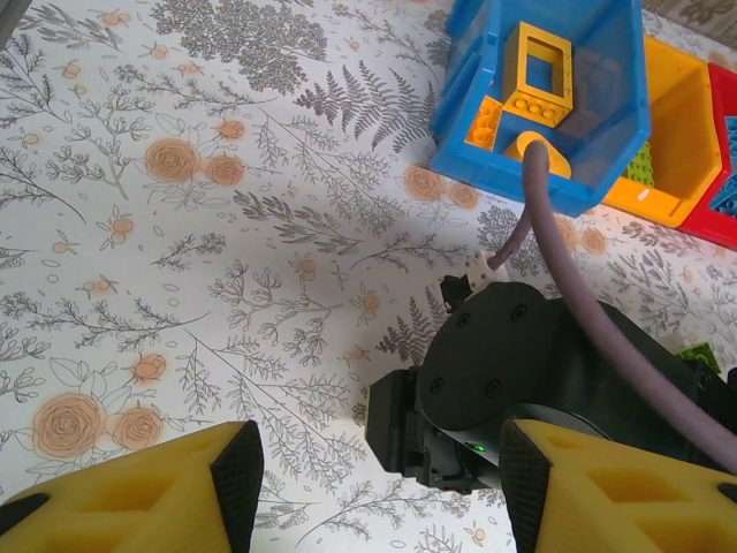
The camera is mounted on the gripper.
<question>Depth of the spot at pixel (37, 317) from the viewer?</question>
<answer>About 0.295m from the camera.</answer>
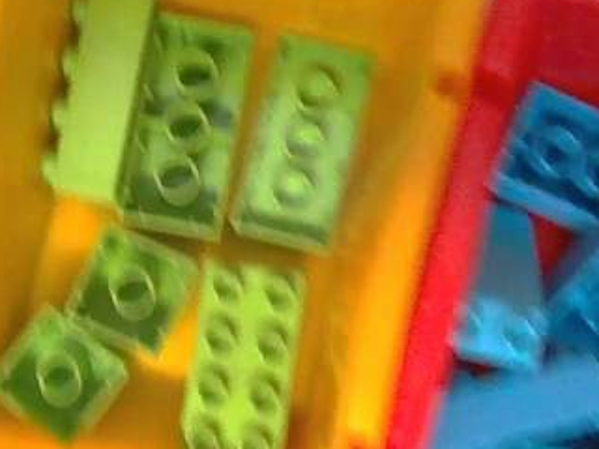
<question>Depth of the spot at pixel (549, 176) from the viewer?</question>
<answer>About 0.231m from the camera.</answer>
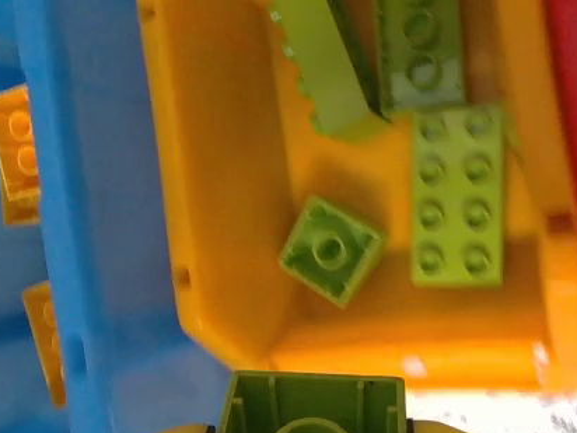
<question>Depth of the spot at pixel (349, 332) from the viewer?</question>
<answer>About 0.206m from the camera.</answer>
